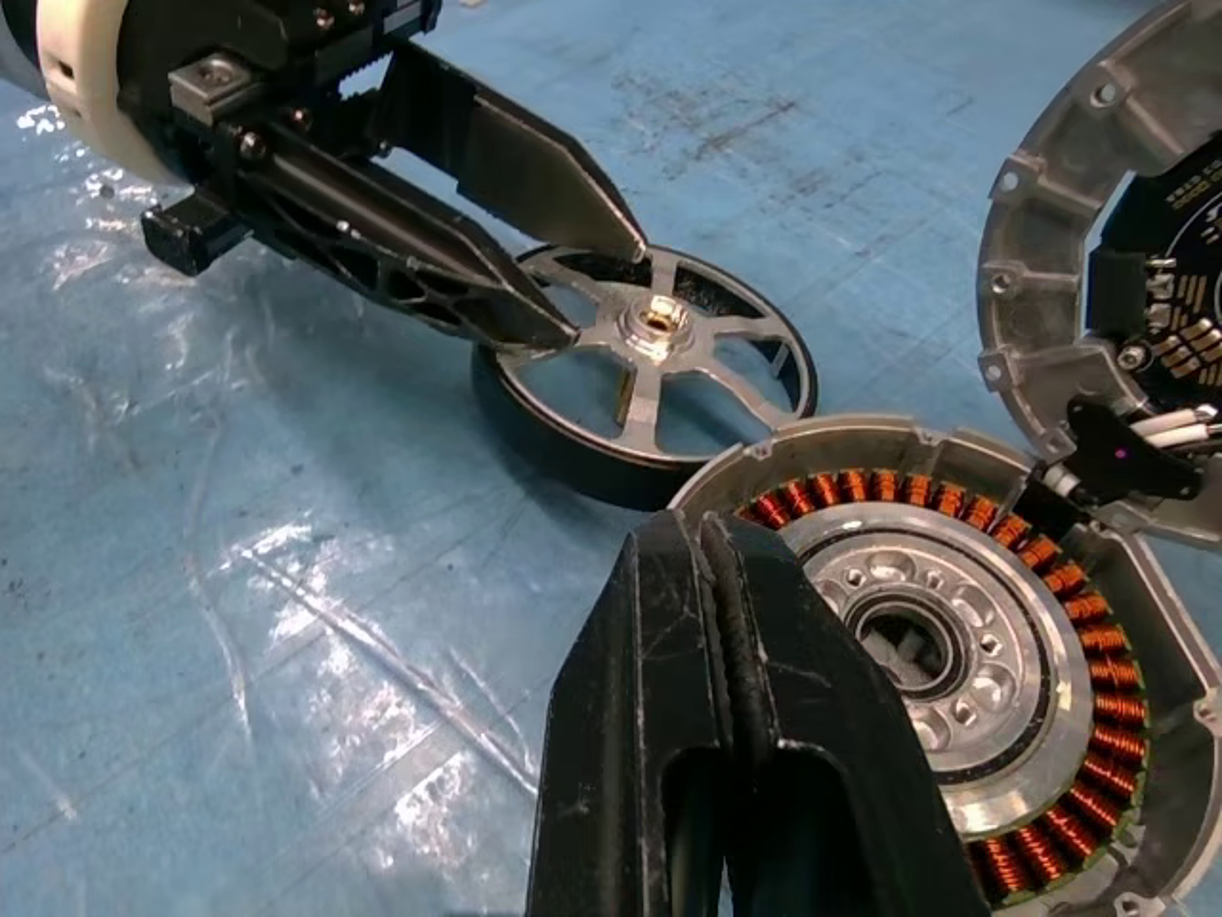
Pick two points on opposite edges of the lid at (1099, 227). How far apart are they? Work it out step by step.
True size ~ 7.9 cm
Endpoints: (1099, 52), (1099, 520)
Size in pixels = 520 - 52 = 468 px
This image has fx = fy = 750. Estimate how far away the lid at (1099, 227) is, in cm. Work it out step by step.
Depth = focal length * true size / size in pixels = 750 * 7.9 / 468 = 12.7 cm
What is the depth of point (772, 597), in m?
0.074
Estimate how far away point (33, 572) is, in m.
0.182
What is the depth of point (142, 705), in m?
0.160
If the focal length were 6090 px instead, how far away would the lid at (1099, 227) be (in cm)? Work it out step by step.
Depth = focal length * true size / size in pixels = 6090 * 7.9 / 468 = 102.8 cm
